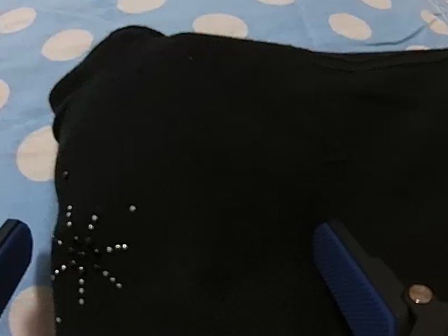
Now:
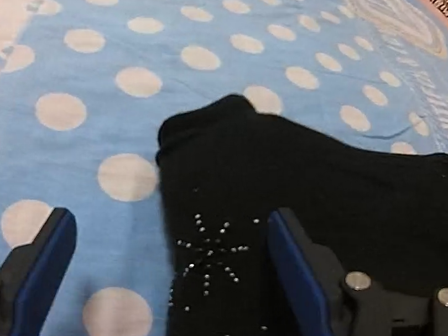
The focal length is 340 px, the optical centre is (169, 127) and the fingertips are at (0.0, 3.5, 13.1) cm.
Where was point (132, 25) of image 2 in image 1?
out of view
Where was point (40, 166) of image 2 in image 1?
out of view
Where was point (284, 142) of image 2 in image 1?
[209, 71]
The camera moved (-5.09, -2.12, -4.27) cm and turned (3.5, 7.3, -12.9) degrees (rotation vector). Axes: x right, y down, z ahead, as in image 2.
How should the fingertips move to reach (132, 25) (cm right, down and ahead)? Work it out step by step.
Match in image 1: out of view, so can't triangulate
Depth by eye ≈ 26.8 cm
Right of the camera ≈ -3.0 cm
Down from the camera ≈ -8.3 cm
Offset = (right, down, depth) - fingertips = (-3.0, -8.3, 26.8) - (0.0, 3.5, 13.1) = (-3.0, -11.8, 13.7) cm
Between the fingers? no
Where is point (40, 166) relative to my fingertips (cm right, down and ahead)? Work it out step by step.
Match in image 1: out of view, so can't triangulate
Depth by eye ≈ 16.8 cm
Right of the camera ≈ -6.8 cm
Down from the camera ≈ 2.1 cm
Offset = (right, down, depth) - fingertips = (-6.8, 2.1, 16.8) - (0.0, 3.5, 13.1) = (-6.8, -1.4, 3.7) cm
Between the fingers? no
